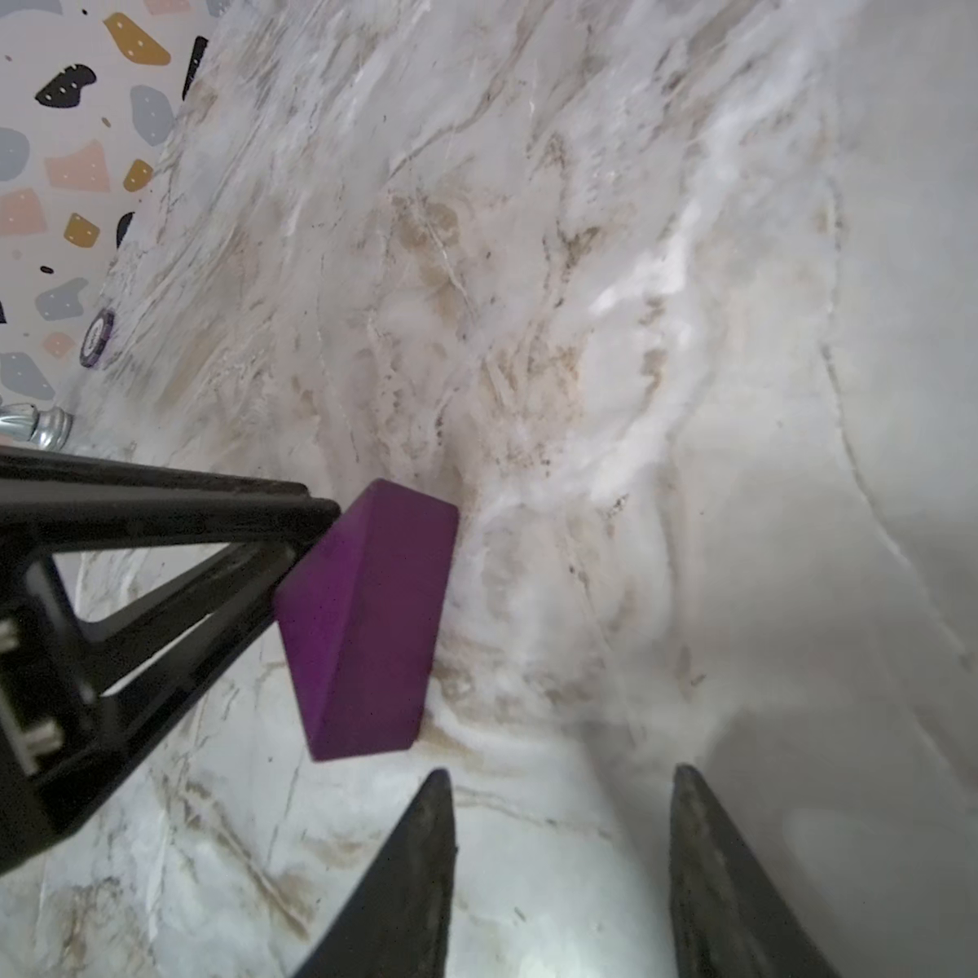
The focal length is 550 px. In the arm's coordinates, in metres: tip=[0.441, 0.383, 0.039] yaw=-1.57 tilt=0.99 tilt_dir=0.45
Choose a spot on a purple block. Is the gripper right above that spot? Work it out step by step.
Purple block: at (367, 618)
Going straight down, the gripper lands at: (607, 791)
Offset right in the image ≈ -0.048 m
Offset up in the image ≈ 0.031 m
Image right, in the arm's axes = (cos(yaw), sin(yaw)) = (cos(-1.57), sin(-1.57)) = (0.001, -1.000)
Image up, in the arm's axes = (-sin(yaw), cos(yaw)) = (1.000, 0.001)
Move = offset right × image right + offset up × image up = -0.048 × (0.001, -1.000) + 0.031 × (1.000, 0.001) = (0.031, 0.048) m
Target = tip + move = (0.441, 0.383) + (0.031, 0.048) = (0.472, 0.431) m
Length of the move = √(0.031² + 0.048²) = 0.057 m
Lined up (within 0.02 m)? 0.057 ≥ 0.02, so no
